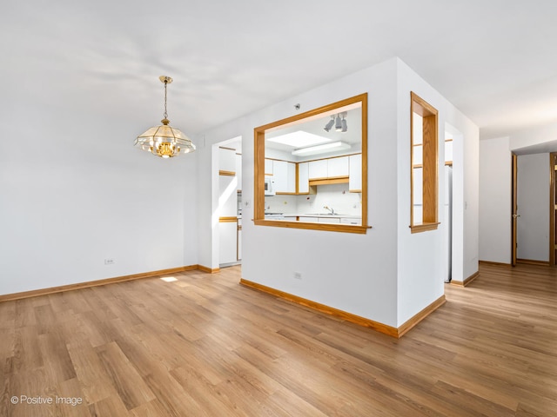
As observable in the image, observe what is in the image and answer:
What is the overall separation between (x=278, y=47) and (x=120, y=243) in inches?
153

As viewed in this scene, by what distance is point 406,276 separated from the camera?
2.77 m

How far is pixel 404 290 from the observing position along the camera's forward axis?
2.73 m

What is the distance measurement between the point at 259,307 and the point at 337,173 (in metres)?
4.23

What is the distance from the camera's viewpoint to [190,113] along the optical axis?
428 cm

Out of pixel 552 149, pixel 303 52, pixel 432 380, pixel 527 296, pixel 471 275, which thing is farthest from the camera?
pixel 552 149

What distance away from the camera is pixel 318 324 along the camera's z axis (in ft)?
9.46

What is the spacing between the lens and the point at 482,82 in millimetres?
3191

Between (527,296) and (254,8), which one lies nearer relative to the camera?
(254,8)

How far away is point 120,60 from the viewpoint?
8.84ft

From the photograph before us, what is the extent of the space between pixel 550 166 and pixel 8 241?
370 inches

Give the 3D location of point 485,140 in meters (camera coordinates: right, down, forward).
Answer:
(4.28, -1.41, 5.93)

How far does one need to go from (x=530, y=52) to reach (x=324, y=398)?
3371 millimetres

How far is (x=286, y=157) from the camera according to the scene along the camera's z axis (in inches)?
292

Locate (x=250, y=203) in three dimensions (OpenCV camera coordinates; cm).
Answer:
(-43, -7, 434)

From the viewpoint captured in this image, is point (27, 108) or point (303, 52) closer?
point (303, 52)

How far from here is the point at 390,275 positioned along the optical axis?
8.75 feet

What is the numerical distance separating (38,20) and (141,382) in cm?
273

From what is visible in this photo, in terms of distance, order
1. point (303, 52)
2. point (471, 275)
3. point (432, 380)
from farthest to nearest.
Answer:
point (471, 275)
point (303, 52)
point (432, 380)

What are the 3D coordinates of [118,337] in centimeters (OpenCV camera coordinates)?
(-147, 119, 264)

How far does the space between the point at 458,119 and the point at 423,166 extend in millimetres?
1275

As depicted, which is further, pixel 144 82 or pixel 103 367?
pixel 144 82

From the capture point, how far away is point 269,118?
13.1 feet
